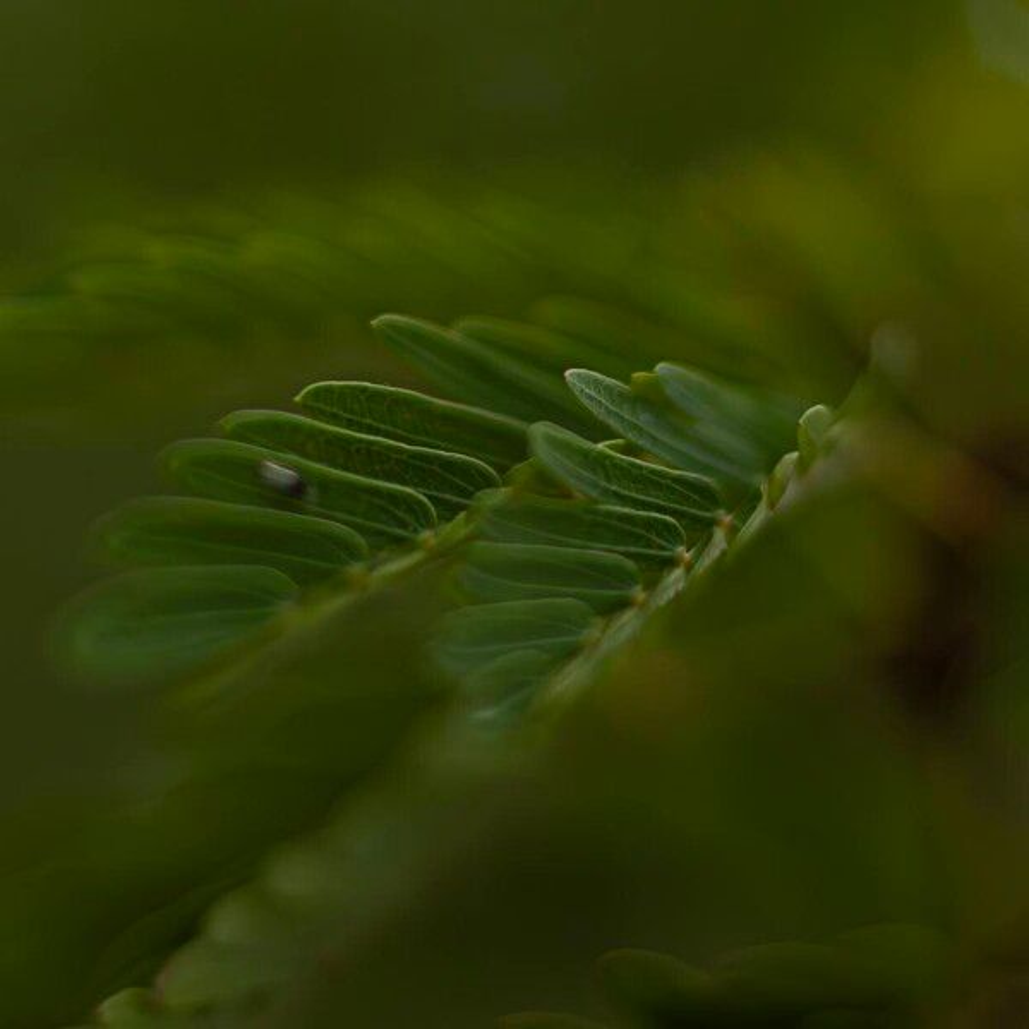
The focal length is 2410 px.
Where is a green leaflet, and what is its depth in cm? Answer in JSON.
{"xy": [369, 457], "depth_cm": 9.0}
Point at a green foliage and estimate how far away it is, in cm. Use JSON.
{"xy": [227, 539], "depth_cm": 8.6}
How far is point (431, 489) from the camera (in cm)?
9.0
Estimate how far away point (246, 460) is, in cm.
8.7
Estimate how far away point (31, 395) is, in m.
0.108
